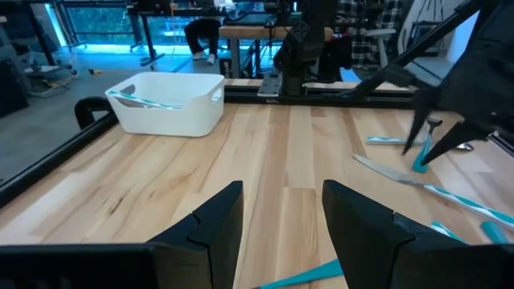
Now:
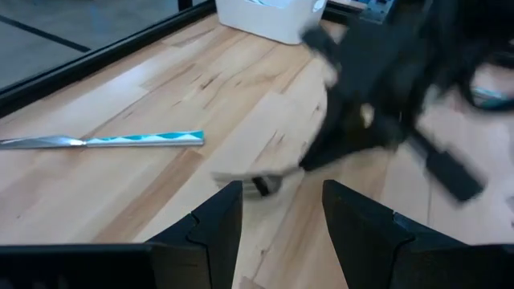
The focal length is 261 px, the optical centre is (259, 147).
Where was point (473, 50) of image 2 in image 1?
moved
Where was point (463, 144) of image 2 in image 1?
[376, 191]
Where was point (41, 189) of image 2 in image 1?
out of view
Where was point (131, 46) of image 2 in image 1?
[19, 187]
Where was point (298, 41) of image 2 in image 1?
[208, 130]
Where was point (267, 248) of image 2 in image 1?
out of view
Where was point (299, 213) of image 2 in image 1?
out of view
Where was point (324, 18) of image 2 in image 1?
[228, 102]
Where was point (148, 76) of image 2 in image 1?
[42, 218]
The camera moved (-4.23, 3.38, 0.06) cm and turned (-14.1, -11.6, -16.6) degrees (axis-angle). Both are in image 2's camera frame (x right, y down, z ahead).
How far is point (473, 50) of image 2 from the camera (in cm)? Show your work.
Match in image 1: it moved, so can't triangulate
Depth ≈ 16.2 cm
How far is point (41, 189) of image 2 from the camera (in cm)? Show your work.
Match in image 1: out of view, so can't triangulate
Depth ≈ 23.4 cm
